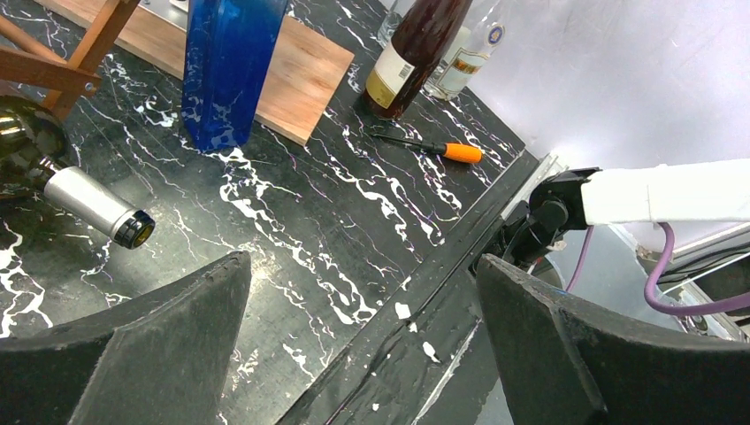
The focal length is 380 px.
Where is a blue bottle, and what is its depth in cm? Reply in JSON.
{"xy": [233, 26], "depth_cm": 30.6}
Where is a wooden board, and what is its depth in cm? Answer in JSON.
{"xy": [310, 61], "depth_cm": 56.4}
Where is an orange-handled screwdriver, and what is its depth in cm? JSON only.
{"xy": [459, 152], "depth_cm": 59.9}
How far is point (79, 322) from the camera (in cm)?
8.0
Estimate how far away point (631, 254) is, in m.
0.71
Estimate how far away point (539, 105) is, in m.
0.72
